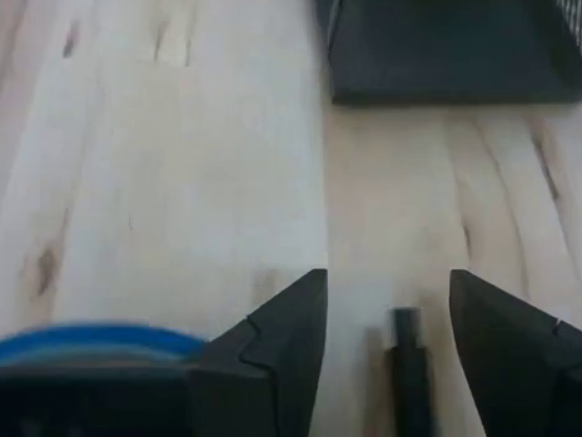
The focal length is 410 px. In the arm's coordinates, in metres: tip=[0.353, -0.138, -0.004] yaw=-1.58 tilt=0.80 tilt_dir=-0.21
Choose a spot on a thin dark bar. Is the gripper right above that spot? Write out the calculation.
Thin dark bar: pixel (406, 354)
Spot straight below the gripper: (382, 289)
Offset right in the image: about 0.005 m
Offset up in the image: about -0.018 m
Image right, in the arm's axes = (cos(yaw), sin(yaw)) = (cos(-1.58), sin(-1.58)) = (-0.009, -1.000)
Image up, in the arm's axes = (-sin(yaw), cos(yaw)) = (1.000, -0.009)
Move = offset right * image right + offset up * image up = 0.005 * (-0.009, -1.000) + (-0.018) * (1.000, -0.009) = (-0.018, -0.005) m
Target = tip + move = (0.353, -0.138) + (-0.018, -0.005) = (0.335, -0.143) m
Length of the move = sqrt((-0.018)^2 + (-0.005)^2) = 0.019 m
Lined up (within 0.02 m)? 0.019 < 0.02, so yes
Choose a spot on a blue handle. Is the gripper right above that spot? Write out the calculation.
Blue handle: pixel (74, 343)
Spot straight below the gripper: (382, 289)
Offset right in the image: about -0.076 m
Offset up in the image: about -0.018 m
Image right, in the arm's axes = (cos(yaw), sin(yaw)) = (cos(-1.58), sin(-1.58)) = (-0.009, -1.000)
Image up, in the arm's axes = (-sin(yaw), cos(yaw)) = (1.000, -0.009)
Move = offset right * image right + offset up * image up = -0.076 * (-0.009, -1.000) + (-0.018) * (1.000, -0.009) = (-0.017, 0.076) m
Target = tip + move = (0.353, -0.138) + (-0.017, 0.076) = (0.336, -0.062) m
Length of the move = sqrt((-0.017)^2 + 0.076^2) = 0.078 m
Lined up (within 0.02 m)? 0.078 >= 0.02, so no
